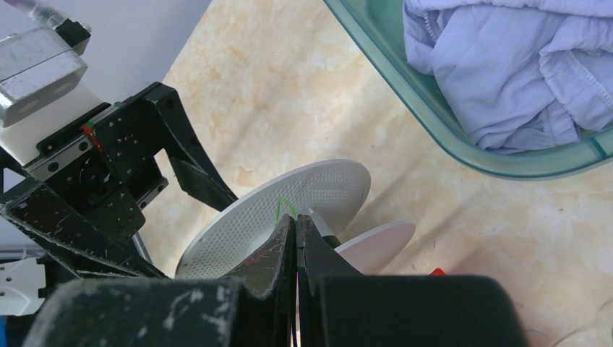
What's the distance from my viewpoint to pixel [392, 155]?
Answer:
0.359 meters
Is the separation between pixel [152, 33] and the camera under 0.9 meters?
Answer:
Yes
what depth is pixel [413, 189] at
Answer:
0.340 meters
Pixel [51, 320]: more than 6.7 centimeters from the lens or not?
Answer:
No
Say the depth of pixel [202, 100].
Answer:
0.556 meters
